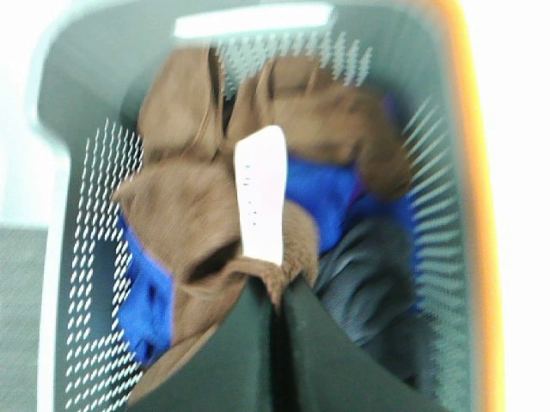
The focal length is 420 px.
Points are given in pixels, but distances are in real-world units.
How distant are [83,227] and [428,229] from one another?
251mm

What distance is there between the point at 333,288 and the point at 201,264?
101 millimetres

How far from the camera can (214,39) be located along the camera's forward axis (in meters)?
0.304

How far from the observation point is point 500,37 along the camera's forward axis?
0.409 metres

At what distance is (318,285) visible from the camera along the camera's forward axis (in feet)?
1.087

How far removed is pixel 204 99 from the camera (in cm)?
31.3

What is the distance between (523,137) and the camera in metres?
0.396

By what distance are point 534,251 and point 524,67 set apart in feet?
0.562

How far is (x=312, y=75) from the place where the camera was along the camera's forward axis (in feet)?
1.071

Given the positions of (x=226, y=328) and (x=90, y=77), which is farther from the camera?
(x=90, y=77)

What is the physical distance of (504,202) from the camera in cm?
39.3

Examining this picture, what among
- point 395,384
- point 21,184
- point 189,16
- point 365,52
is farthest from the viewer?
point 21,184

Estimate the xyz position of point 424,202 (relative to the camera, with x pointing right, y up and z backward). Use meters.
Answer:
(0.114, -0.012, -0.321)

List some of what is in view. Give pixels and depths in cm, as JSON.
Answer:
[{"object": "grey perforated basket", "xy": [95, 258], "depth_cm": 32.1}, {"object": "dark brown towel", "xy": [190, 215], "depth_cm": 30.6}]

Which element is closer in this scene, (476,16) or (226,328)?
(226,328)

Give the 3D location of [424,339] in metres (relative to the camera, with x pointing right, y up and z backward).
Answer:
(0.105, -0.106, -0.297)

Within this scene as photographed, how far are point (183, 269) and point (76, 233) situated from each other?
0.255 feet

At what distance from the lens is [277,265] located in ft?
0.358
